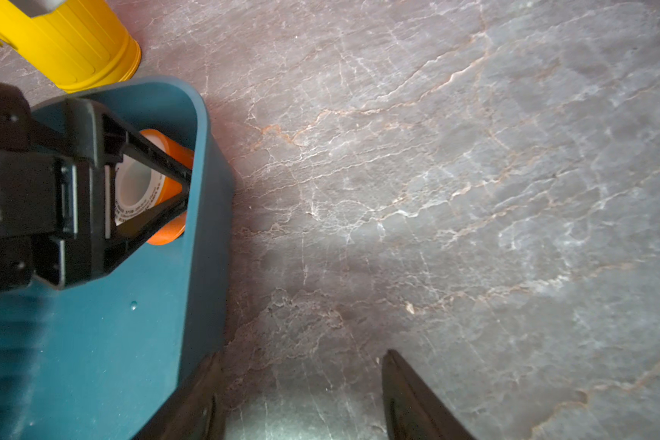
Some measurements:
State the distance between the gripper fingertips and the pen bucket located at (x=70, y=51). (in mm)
314 millimetres.

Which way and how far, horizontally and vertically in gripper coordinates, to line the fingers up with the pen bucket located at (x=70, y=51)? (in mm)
Left by 208 millimetres; up by 114 millimetres.

